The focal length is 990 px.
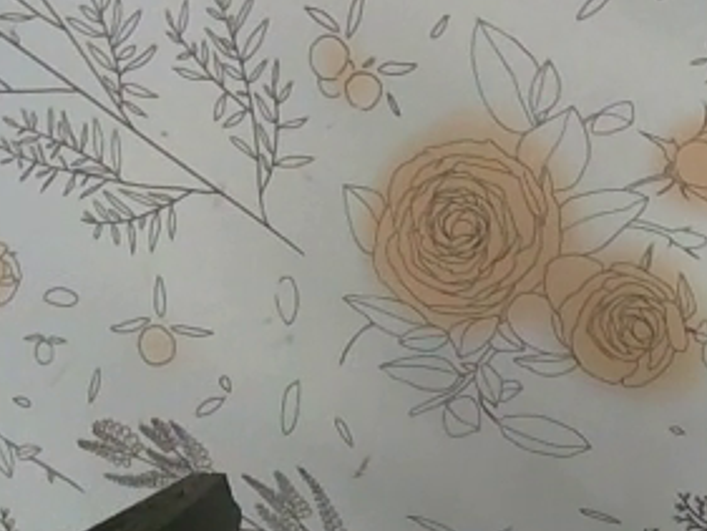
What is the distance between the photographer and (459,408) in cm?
22.0

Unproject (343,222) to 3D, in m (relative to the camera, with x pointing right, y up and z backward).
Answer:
(-0.002, 0.009, -0.226)

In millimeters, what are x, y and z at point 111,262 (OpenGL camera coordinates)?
(-55, 0, -240)

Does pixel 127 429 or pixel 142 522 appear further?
pixel 127 429

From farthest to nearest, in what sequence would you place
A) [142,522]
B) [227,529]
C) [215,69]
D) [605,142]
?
[215,69] → [605,142] → [227,529] → [142,522]

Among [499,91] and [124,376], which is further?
[124,376]

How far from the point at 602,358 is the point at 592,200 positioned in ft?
0.113

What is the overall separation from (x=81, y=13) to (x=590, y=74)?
11.5 cm

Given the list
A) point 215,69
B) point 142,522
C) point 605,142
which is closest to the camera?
point 142,522

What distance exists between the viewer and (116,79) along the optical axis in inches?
9.39

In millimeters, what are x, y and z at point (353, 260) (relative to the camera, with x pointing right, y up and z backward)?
(1, 1, -226)

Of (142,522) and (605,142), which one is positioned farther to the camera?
(605,142)

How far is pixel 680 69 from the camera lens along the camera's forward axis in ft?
0.677

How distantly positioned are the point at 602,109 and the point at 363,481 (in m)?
0.099

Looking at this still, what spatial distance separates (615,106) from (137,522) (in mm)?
137

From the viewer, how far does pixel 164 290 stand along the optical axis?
237 millimetres

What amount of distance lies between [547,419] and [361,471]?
1.76 inches

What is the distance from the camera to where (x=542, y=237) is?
0.214m

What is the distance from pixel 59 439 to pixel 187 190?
0.222 ft

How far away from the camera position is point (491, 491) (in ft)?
0.718

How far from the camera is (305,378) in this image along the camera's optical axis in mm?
229

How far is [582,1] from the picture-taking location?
21.1 cm

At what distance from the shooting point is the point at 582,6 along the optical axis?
0.693ft
